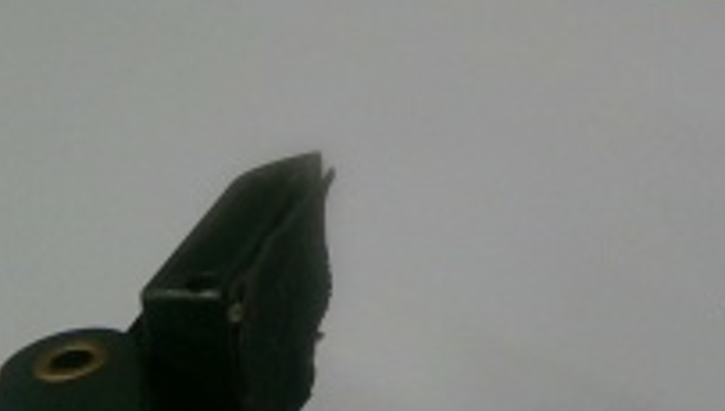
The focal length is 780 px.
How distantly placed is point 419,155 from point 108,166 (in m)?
0.11

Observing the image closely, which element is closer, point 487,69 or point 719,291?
point 719,291

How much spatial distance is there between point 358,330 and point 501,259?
52 millimetres

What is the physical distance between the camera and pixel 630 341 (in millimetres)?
217

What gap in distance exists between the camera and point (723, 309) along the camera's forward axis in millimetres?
223

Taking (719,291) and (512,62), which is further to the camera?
(512,62)

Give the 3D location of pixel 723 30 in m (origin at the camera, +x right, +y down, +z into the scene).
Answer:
(0.171, -0.083, 0.346)

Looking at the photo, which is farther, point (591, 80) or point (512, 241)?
point (591, 80)

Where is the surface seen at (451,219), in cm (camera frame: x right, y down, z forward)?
(3.1, 0.5, 25.9)

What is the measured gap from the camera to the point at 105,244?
0.853 feet

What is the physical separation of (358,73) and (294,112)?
0.123 ft

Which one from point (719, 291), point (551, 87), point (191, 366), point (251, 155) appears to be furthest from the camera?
point (551, 87)

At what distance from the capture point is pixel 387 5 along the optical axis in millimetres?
374

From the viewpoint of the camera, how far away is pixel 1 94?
328mm

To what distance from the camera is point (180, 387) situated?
73 millimetres

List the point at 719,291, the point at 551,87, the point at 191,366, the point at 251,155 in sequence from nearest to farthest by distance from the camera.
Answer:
the point at 191,366 < the point at 719,291 < the point at 251,155 < the point at 551,87

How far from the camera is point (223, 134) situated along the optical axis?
302mm

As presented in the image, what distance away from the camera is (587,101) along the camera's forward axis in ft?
1.00

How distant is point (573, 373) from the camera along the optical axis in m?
0.21

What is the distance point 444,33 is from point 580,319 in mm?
171

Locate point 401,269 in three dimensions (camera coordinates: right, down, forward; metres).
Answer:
(0.013, 0.020, 0.244)
